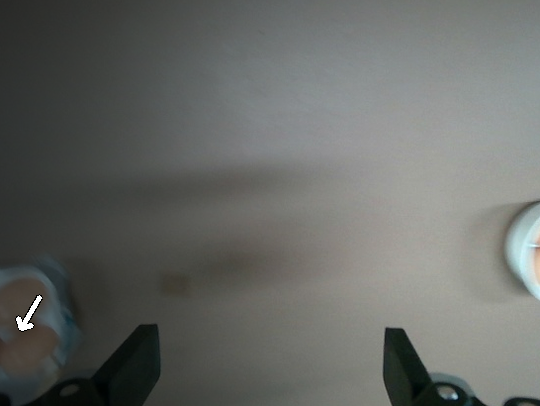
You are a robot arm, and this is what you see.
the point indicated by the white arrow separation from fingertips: 0.304m
